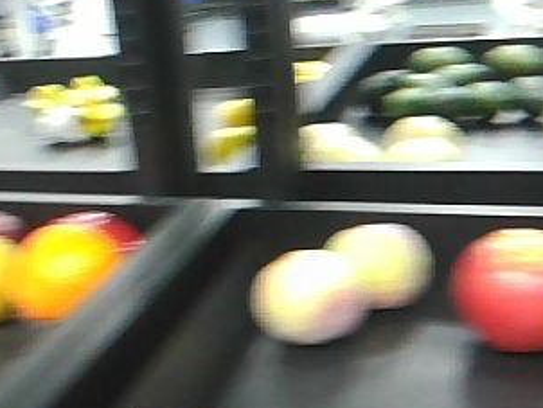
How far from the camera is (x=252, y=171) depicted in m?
0.97

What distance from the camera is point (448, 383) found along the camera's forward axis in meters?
0.67

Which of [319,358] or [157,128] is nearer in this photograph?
[319,358]

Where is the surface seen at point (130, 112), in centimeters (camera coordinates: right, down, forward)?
(-14.4, -9.3, 90.4)

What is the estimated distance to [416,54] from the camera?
5.091 ft

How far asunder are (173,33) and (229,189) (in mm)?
183

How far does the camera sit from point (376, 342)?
733mm

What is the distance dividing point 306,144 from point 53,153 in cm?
60.0

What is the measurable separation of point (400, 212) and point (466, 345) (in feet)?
0.50

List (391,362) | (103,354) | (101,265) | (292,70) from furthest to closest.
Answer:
(292,70)
(101,265)
(391,362)
(103,354)

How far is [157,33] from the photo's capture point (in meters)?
0.89

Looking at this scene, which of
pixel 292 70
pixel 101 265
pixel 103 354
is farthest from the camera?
pixel 292 70

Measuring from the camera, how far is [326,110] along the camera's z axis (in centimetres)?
127.0

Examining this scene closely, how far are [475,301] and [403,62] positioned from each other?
949 mm

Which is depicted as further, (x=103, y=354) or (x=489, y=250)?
(x=489, y=250)

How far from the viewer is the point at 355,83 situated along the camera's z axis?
143.6 centimetres

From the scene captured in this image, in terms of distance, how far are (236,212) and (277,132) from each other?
87 mm

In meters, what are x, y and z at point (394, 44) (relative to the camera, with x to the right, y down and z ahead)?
(0.208, -0.273, 1.584)

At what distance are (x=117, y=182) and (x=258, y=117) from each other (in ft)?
0.77

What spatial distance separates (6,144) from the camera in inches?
56.96

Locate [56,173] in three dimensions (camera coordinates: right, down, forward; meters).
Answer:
(-0.256, -0.037, 1.046)

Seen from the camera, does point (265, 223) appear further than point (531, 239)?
Yes

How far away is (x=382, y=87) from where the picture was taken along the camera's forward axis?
1.36 metres
